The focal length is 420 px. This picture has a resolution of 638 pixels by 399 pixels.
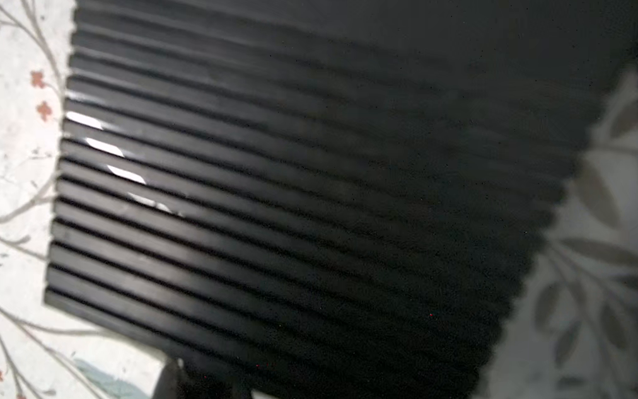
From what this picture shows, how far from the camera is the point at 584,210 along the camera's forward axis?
0.282 feet

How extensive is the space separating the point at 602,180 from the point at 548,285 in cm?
1.9

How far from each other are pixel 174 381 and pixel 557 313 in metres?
0.070

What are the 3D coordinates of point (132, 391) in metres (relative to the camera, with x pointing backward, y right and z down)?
(-0.106, -0.048, 0.046)

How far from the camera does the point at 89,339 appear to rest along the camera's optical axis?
0.332 feet

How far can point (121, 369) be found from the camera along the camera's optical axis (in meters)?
0.104

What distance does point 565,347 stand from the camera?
0.095 metres

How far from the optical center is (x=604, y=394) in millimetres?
98

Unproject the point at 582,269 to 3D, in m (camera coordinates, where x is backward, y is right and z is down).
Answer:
(-0.090, 0.043, 0.010)

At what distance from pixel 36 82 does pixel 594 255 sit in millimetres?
110

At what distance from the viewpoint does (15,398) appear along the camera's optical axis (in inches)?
4.32

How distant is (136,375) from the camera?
104mm

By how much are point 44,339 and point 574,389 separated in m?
0.116

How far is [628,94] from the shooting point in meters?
0.079

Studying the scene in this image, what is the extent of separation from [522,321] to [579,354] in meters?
0.011

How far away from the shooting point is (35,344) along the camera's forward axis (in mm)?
103

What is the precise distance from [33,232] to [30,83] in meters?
0.035

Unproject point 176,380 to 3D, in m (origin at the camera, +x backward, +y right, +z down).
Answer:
(-0.081, -0.027, 0.032)
